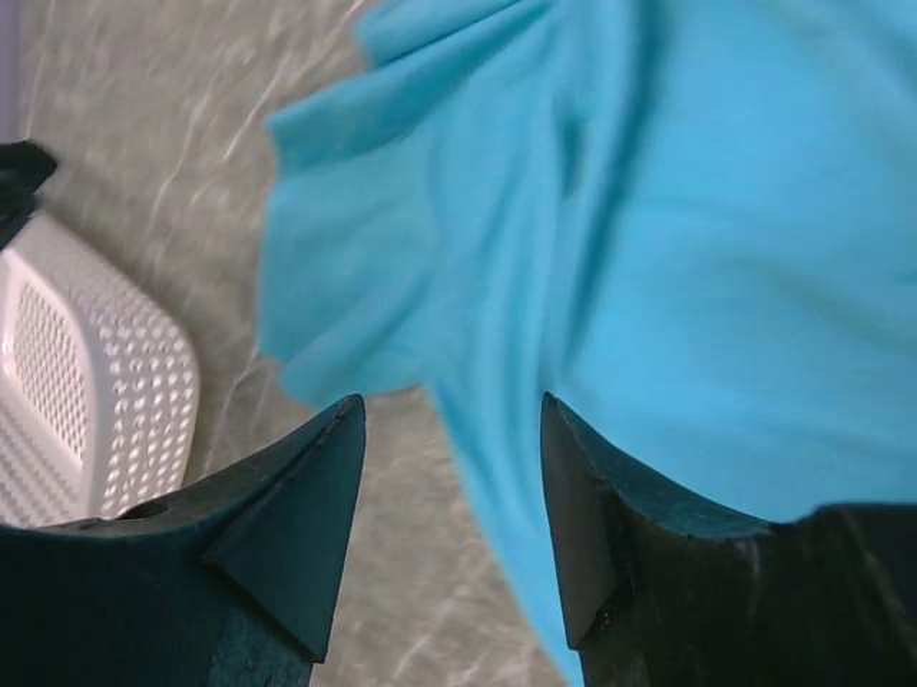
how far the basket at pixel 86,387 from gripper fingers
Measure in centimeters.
roughly 28 cm
